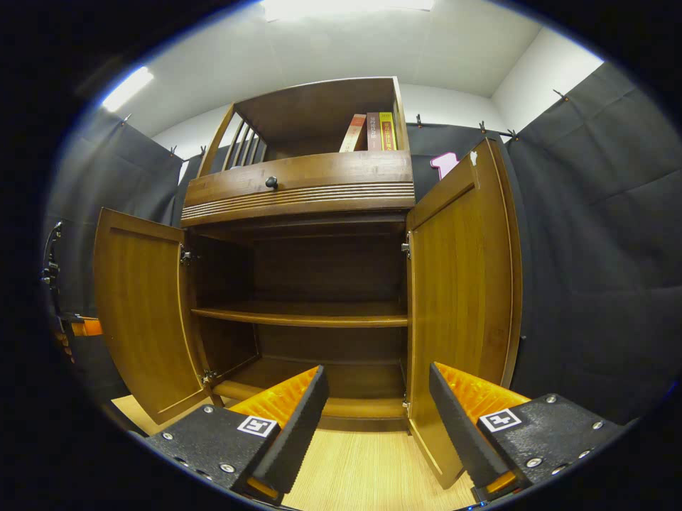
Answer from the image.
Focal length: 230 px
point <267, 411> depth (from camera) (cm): 8
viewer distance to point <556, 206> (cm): 64
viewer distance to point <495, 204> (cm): 14
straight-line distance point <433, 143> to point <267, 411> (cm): 129
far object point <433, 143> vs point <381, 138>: point <433, 143>
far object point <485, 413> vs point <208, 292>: point <208, 292>
